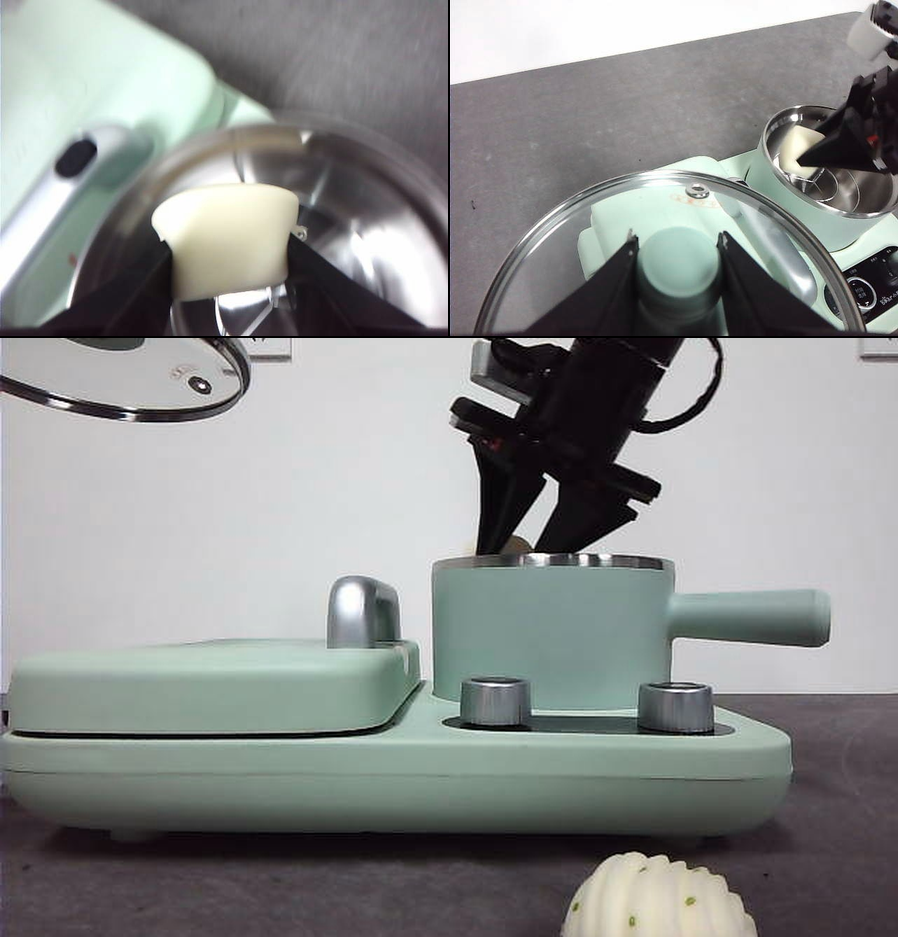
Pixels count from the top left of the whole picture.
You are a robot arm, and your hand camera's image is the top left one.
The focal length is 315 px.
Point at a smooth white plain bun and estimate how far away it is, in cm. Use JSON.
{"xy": [224, 239], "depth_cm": 10.2}
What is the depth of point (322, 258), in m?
0.10
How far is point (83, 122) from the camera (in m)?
0.20
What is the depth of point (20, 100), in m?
0.21
